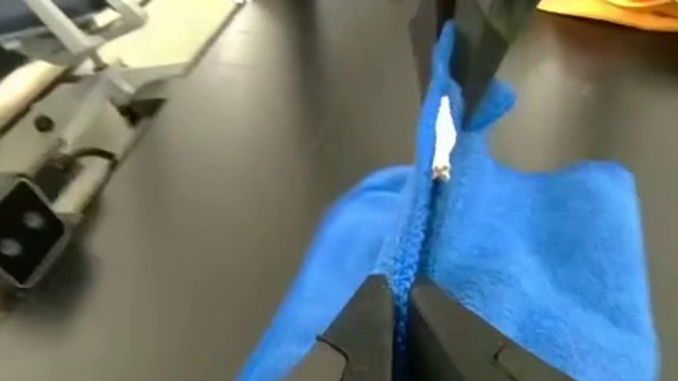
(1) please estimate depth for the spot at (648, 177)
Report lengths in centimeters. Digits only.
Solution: 23.9
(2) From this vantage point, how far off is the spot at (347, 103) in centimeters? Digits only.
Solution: 31.8
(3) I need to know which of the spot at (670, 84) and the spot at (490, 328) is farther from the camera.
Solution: spot at (670, 84)
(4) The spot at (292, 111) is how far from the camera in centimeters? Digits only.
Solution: 32.1
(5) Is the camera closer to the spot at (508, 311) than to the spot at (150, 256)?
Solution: Yes
